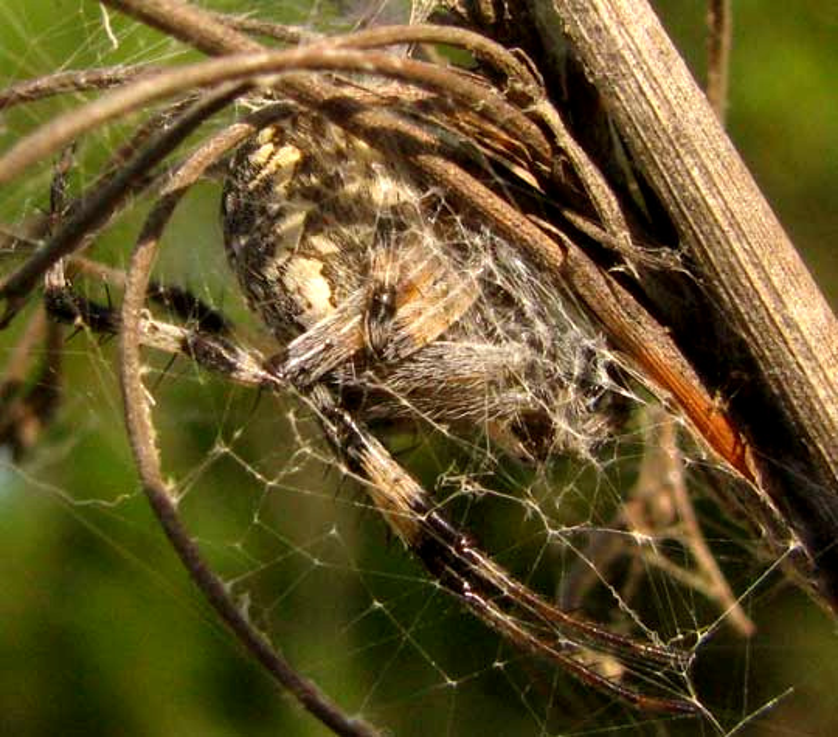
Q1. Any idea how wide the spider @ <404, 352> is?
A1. 10 millimetres

